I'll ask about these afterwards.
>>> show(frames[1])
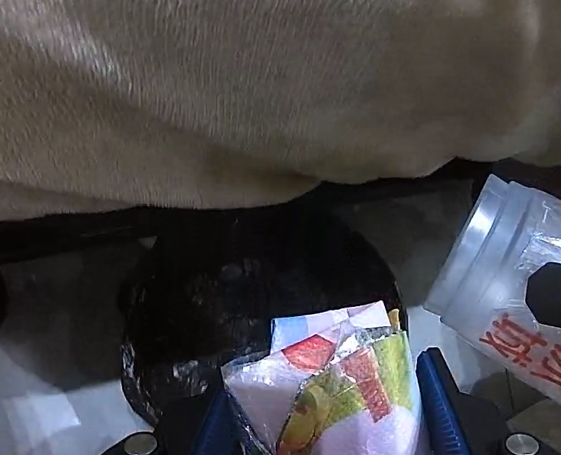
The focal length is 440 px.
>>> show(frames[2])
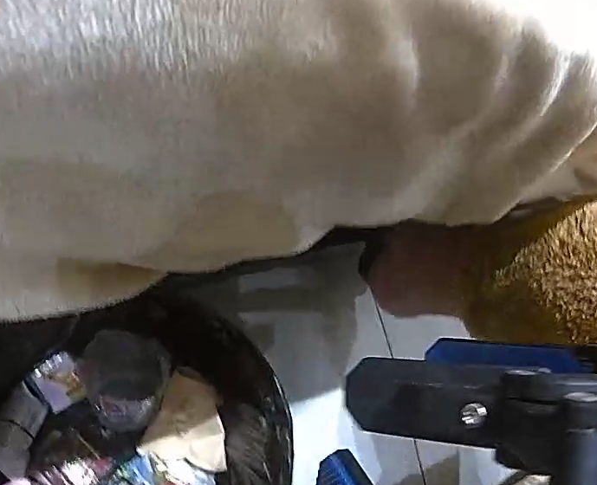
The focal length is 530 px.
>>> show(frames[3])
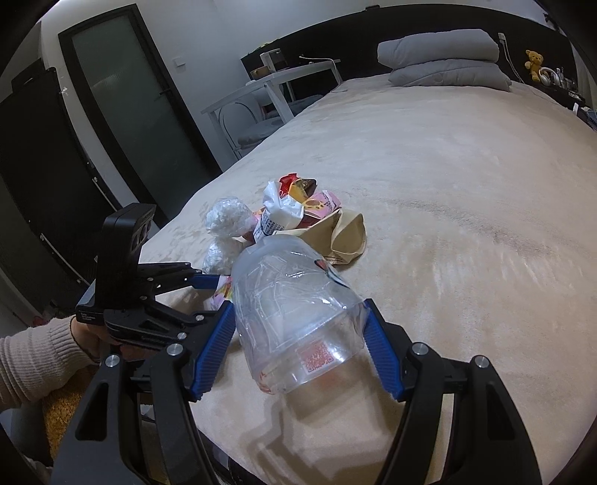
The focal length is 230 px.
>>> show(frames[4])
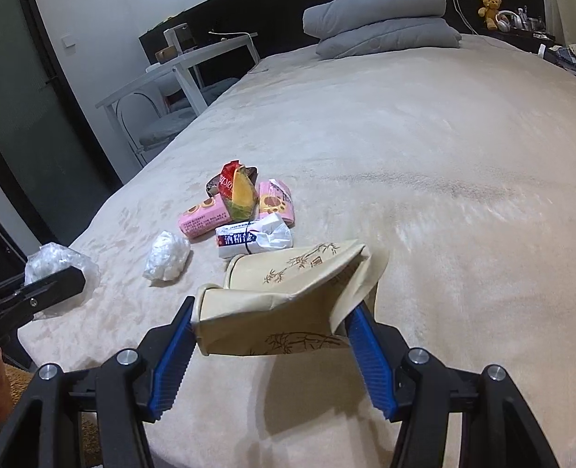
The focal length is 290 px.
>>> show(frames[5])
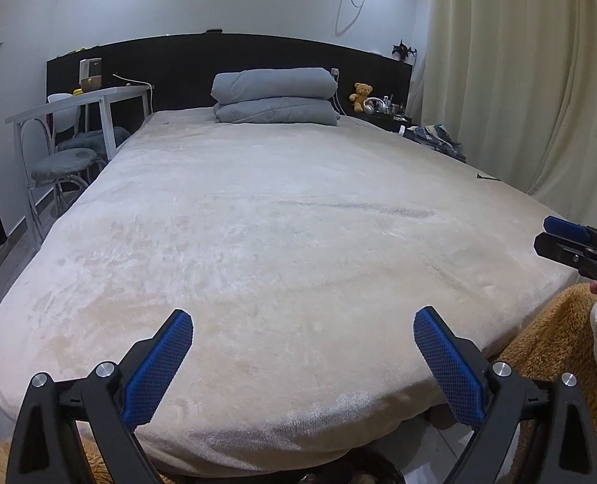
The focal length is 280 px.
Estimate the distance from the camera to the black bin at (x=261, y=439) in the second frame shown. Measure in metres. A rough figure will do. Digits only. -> 0.39
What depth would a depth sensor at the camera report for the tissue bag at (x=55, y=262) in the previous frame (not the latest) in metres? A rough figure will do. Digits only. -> 0.14
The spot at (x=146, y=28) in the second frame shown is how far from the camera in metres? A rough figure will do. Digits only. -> 0.09
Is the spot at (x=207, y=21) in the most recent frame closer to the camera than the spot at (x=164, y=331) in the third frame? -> No
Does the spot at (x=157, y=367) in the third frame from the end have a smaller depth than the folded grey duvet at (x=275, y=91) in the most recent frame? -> Yes
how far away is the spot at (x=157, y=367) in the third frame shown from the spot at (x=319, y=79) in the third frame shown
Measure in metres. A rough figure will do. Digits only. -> 2.10
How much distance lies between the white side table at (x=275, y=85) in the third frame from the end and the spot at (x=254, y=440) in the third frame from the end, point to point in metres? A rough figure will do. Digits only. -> 1.22
